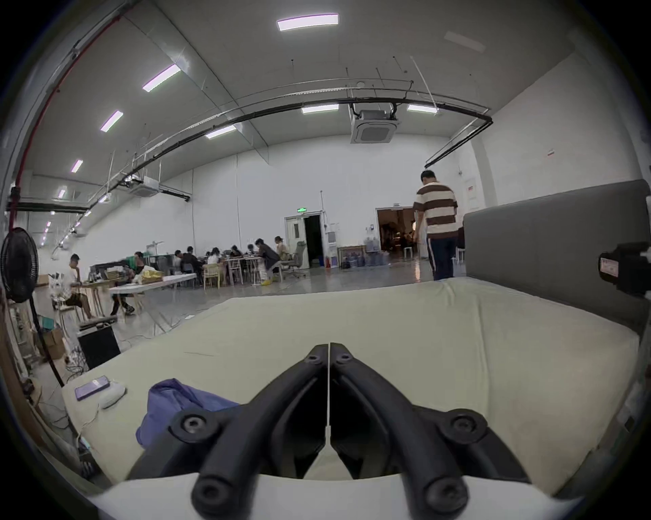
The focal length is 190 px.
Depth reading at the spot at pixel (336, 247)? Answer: 6.92 m
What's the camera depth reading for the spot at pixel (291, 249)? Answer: 7.19 m
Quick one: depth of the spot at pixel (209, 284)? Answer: 5.14 m
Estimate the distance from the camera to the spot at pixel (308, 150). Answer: 6.78 m
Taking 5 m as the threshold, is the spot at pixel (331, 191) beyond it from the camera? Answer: Yep
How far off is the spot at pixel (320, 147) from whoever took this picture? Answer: 6.74 m
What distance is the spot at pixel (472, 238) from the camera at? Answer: 1.16 m
